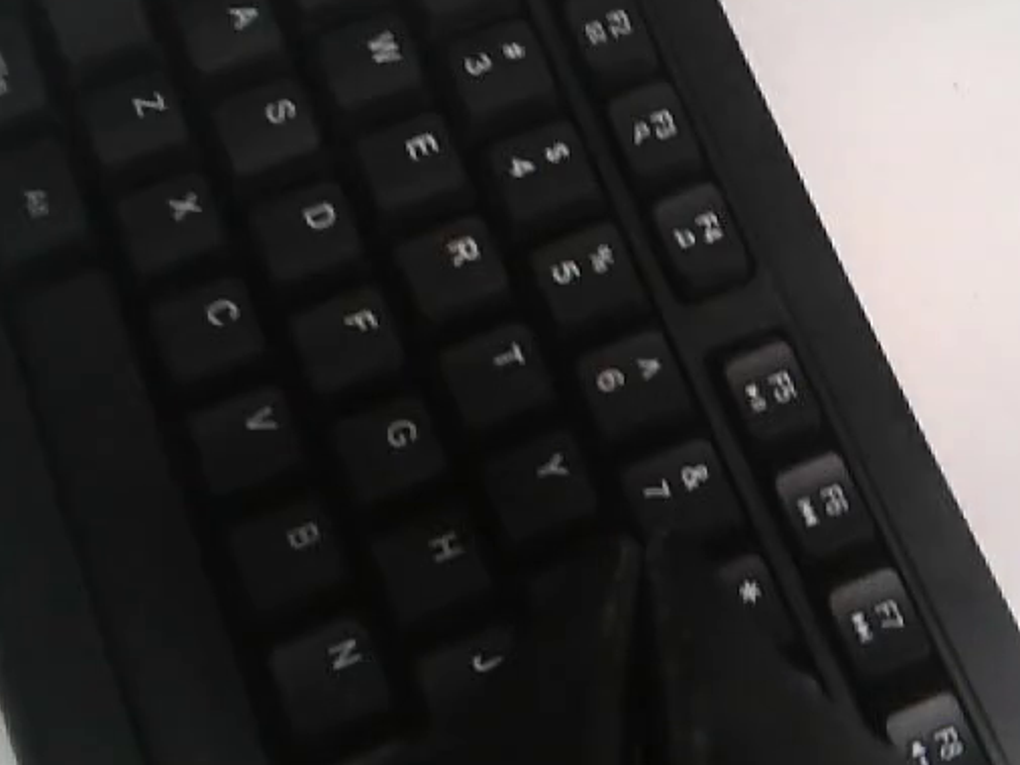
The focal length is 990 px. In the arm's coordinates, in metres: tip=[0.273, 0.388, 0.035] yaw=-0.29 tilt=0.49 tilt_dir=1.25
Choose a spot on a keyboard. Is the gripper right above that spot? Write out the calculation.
Keyboard: pixel (348, 241)
Going straight down, the gripper lands at: (631, 635)
Offset right in the image ≈ -0.046 m
Offset up in the image ≈ 0.059 m
Image right, in the arm's axes = (cos(yaw), sin(yaw)) = (cos(-0.29), sin(-0.29)) = (0.958, -0.286)
Image up, in the arm's axes = (-sin(yaw), cos(yaw)) = (0.286, 0.958)
Move = offset right × image right + offset up × image up = -0.046 × (0.958, -0.286) + 0.059 × (0.286, 0.958) = (-0.027, 0.070) m
Target = tip + move = (0.273, 0.388) + (-0.027, 0.070) = (0.246, 0.458) m
Distance to move = √((-0.027)² + 0.070²) = 0.075 m
Lined up (within 0.02 m)? 0.075 ≥ 0.02, so no
